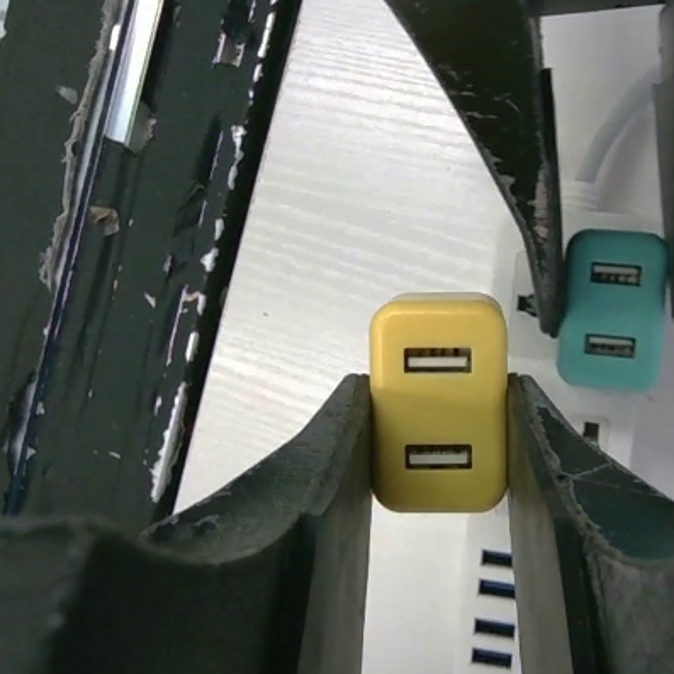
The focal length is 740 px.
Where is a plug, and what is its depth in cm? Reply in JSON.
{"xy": [438, 331], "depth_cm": 13.5}
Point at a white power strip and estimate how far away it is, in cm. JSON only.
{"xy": [598, 411], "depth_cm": 22.7}
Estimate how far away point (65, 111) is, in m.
0.291
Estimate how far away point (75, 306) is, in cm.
29.0
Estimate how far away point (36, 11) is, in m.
0.295
